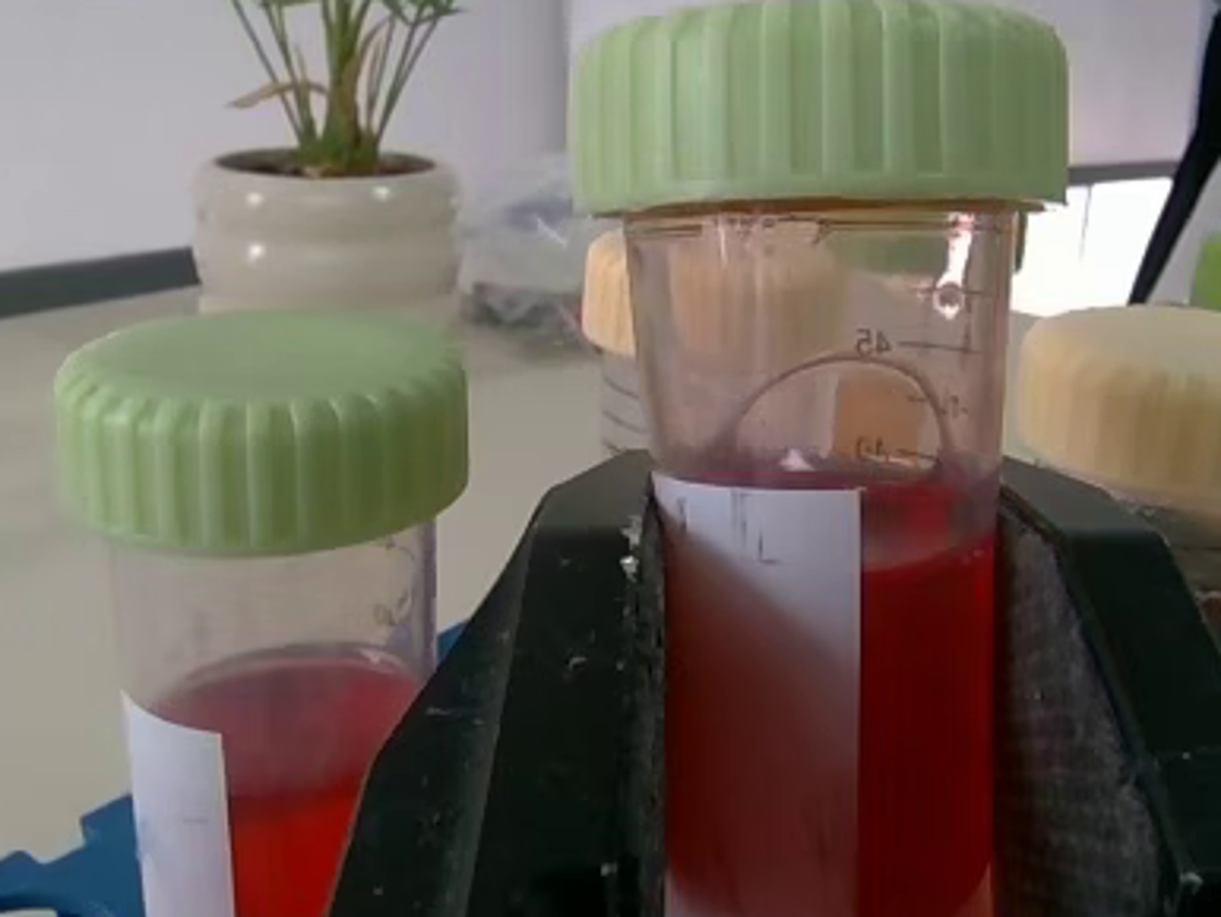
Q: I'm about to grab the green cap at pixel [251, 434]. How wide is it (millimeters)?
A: 34 millimeters
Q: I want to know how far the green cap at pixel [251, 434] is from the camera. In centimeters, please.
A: 10.1 centimeters
